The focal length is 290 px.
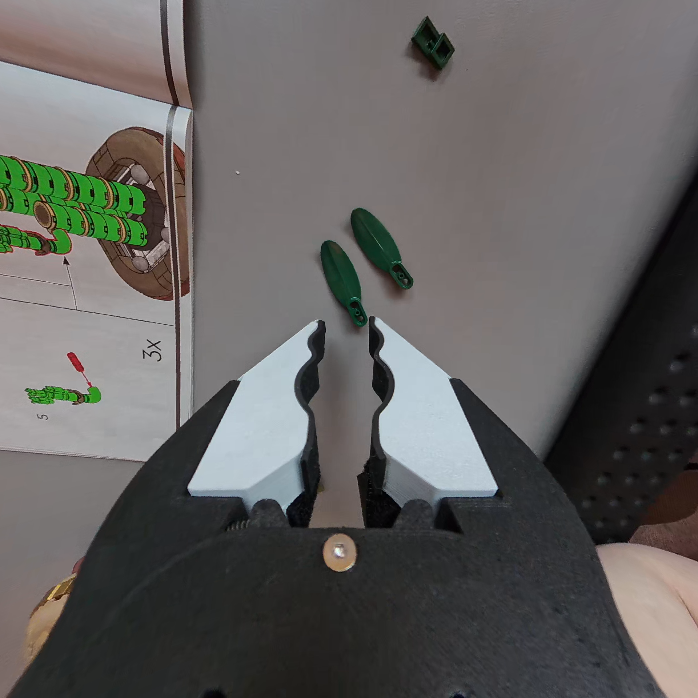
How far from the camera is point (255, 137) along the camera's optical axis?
0.13 meters

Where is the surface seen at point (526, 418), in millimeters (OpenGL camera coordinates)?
(123, -48, -202)

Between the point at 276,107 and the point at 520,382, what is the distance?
0.20m

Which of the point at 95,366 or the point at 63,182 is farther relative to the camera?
the point at 95,366

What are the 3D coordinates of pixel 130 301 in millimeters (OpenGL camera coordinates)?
(-112, 25, -150)

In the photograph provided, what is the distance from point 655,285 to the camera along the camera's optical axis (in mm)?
157

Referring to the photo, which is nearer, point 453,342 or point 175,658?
point 175,658

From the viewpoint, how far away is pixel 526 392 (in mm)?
193

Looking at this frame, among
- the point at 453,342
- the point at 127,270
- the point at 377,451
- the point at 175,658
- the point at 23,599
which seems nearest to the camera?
the point at 175,658

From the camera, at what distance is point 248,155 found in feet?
0.43

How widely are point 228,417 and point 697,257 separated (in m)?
0.23

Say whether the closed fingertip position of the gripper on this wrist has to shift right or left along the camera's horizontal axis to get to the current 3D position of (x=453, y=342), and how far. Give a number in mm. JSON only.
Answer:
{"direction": "right", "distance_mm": 63}

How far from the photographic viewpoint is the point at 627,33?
0.409 feet

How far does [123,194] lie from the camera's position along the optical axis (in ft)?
0.42

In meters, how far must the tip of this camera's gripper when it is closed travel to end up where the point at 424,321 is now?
0.05

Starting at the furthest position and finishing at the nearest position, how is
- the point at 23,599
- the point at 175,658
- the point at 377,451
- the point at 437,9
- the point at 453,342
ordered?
the point at 23,599
the point at 453,342
the point at 437,9
the point at 377,451
the point at 175,658

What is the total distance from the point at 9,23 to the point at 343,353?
183mm

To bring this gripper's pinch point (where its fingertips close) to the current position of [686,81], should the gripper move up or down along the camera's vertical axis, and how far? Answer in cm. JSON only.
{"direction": "up", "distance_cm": 10.7}

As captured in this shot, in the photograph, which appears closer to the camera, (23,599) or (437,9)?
(437,9)

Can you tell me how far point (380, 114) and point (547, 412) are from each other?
205 millimetres

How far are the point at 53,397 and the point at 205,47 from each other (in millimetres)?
193

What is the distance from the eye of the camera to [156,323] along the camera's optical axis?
15.6 cm

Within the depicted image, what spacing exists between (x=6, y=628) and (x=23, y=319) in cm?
29.3

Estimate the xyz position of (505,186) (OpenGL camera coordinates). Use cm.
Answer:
(7.7, 8.0, -14.5)

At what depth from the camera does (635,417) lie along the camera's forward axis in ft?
0.58

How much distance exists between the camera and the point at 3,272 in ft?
0.46

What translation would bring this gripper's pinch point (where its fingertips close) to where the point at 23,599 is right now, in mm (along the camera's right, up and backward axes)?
(-259, -214, -81)
